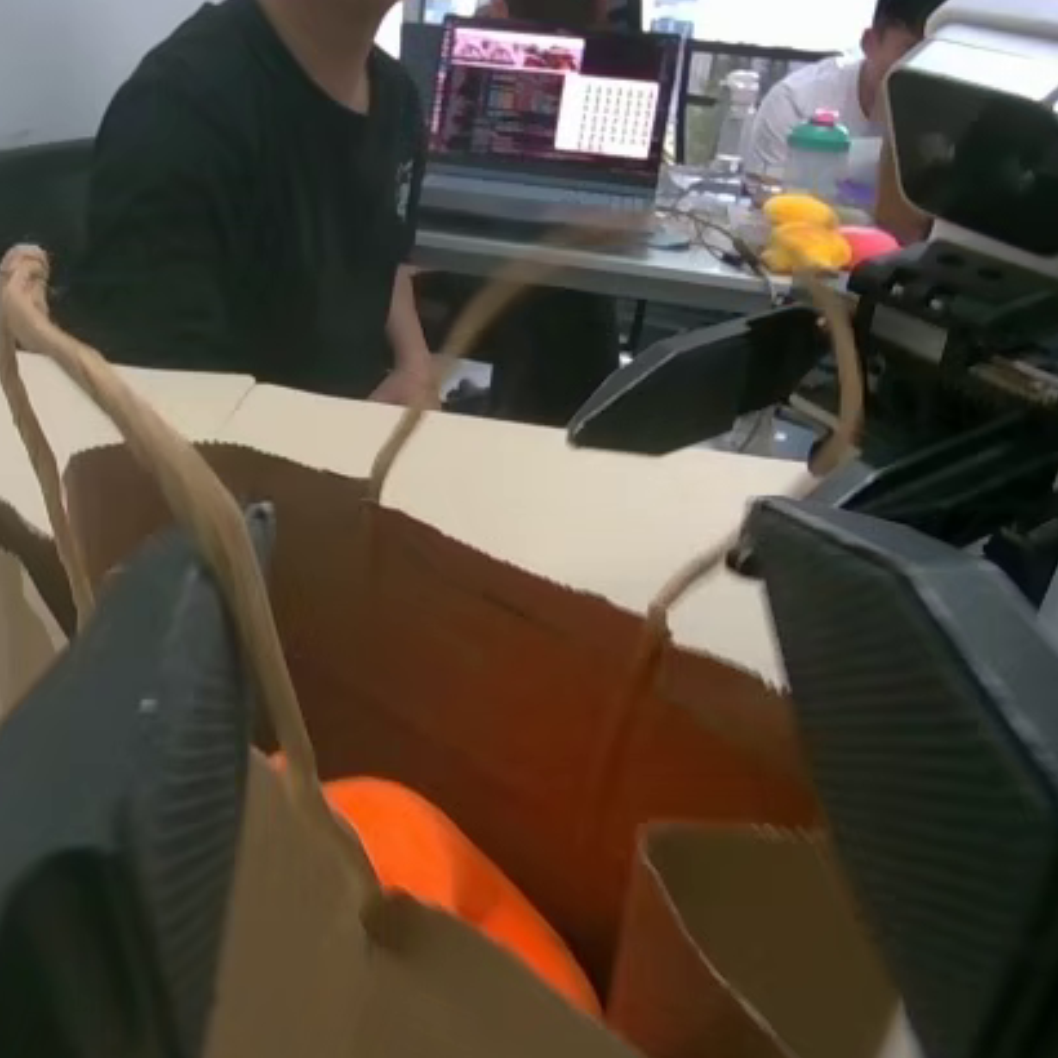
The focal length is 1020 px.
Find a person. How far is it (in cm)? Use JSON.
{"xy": [272, 143], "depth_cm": 91.3}
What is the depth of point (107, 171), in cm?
89.3
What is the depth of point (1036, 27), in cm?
21.0
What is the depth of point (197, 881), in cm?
6.9
